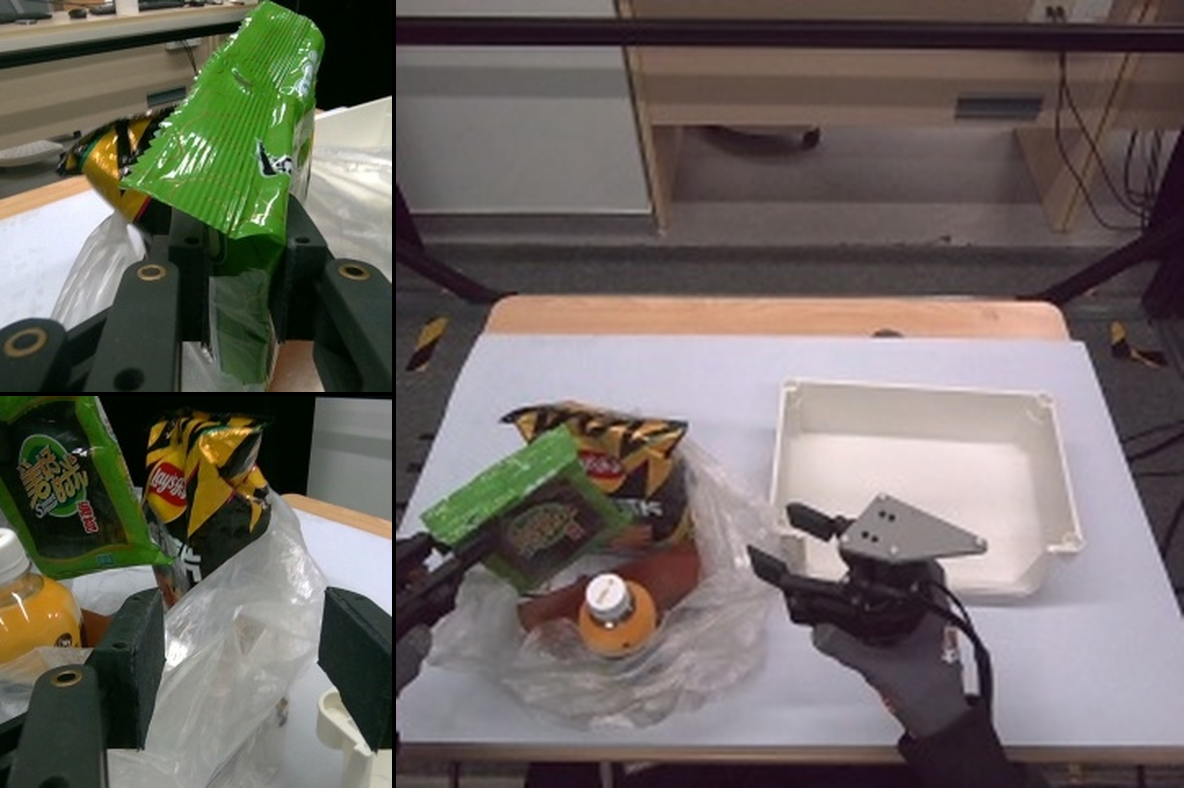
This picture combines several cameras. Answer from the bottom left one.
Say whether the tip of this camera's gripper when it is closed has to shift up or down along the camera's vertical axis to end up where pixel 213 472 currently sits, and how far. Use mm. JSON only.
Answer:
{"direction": "up", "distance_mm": 70}

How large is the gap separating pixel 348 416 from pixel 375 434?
0.133m

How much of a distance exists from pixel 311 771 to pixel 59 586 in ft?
0.621

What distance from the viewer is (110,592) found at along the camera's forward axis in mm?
411

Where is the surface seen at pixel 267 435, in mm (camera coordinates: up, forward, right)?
(664, 1492, 304)

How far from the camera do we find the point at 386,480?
1391 mm

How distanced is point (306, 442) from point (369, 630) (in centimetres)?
149.3

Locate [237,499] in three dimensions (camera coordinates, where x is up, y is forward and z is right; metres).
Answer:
(0.051, 0.196, 0.023)

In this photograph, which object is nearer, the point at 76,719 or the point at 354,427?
the point at 76,719

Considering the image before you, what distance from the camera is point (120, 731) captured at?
0.248ft

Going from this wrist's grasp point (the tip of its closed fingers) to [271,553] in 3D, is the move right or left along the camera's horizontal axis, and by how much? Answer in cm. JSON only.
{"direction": "right", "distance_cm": 3.0}

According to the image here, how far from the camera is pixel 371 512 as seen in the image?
1500 mm

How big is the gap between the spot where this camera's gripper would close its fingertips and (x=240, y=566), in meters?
0.089

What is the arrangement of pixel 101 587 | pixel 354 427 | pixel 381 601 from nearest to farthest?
pixel 381 601 → pixel 101 587 → pixel 354 427

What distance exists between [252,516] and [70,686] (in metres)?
0.160

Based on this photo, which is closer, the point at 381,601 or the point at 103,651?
the point at 103,651

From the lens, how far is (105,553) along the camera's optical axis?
25.0 cm

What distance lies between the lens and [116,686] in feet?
0.237

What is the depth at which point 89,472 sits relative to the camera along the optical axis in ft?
0.731

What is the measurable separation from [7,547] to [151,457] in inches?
5.61

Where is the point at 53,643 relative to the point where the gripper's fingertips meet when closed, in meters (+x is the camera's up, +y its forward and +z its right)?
(-0.019, 0.066, -0.084)

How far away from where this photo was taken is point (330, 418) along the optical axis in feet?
4.783

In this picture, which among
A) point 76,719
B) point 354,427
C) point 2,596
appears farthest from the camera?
point 354,427

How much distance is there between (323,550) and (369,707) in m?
0.404

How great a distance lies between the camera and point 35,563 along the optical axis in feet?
0.872

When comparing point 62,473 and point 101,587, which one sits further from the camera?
point 101,587

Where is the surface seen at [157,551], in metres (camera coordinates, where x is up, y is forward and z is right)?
(0.027, 0.242, -0.025)
